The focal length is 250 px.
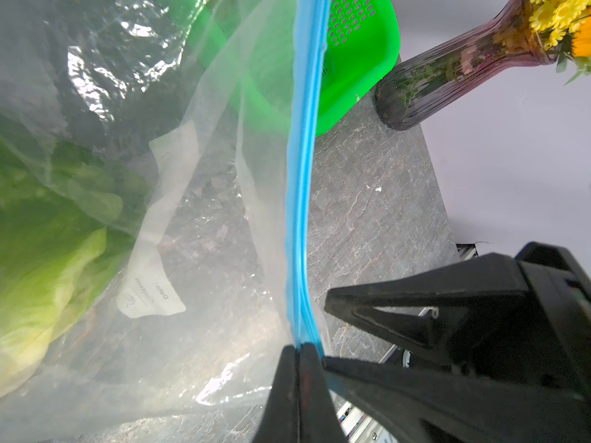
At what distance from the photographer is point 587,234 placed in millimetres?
462

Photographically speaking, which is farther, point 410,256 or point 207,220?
point 410,256

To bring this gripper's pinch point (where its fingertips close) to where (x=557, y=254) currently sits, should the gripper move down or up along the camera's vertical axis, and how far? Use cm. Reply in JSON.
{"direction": "up", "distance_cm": 3.7}

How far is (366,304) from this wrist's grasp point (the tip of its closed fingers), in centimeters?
3.4

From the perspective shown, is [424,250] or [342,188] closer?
[342,188]

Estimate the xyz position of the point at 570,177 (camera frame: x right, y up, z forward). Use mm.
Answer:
(481, 72, 437)

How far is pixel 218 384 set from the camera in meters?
0.273

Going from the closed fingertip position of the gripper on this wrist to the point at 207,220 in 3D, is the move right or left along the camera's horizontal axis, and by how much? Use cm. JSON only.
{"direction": "left", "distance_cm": 9.9}

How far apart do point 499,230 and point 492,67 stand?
0.369m

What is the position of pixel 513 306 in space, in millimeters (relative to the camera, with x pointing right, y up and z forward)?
(77, -28, 88)

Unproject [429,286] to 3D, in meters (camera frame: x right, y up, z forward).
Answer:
(0.047, -0.022, 0.089)

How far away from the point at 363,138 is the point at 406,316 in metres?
0.358

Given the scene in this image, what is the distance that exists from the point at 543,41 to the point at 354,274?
34.5cm

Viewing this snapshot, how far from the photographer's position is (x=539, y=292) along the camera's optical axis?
0.271 ft

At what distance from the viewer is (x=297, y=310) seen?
0.335 feet

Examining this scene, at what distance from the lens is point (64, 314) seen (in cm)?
20.2

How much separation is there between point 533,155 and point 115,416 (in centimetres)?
69.6

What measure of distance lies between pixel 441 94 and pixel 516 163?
0.225 metres

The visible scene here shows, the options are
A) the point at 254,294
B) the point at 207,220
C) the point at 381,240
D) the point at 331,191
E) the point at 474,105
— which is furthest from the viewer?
the point at 474,105

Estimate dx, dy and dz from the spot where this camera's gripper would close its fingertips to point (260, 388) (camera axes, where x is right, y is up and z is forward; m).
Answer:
(-0.040, -0.136, 0.200)

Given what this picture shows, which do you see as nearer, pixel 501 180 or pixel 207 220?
pixel 207 220

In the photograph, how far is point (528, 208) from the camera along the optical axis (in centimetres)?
50.1

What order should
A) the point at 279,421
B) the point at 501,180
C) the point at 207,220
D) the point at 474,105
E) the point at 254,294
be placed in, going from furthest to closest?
the point at 501,180 > the point at 474,105 > the point at 254,294 > the point at 207,220 > the point at 279,421

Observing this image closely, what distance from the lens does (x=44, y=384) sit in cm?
20.4

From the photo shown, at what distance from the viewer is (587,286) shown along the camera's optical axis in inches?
3.49

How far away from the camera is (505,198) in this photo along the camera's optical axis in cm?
51.8

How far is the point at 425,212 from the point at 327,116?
13.95 inches
